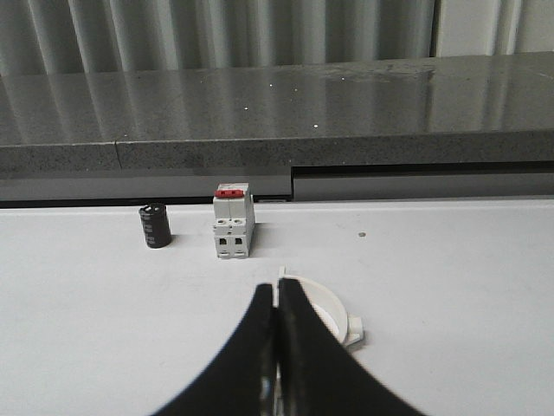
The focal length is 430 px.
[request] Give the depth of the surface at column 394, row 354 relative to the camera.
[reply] 33.9 cm
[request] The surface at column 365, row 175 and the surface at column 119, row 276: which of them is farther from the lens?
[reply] the surface at column 365, row 175
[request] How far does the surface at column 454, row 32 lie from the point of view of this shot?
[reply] 100.4 cm
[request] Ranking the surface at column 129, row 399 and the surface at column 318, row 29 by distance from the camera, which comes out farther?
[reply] the surface at column 318, row 29
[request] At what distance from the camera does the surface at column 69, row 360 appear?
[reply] 35.4 cm
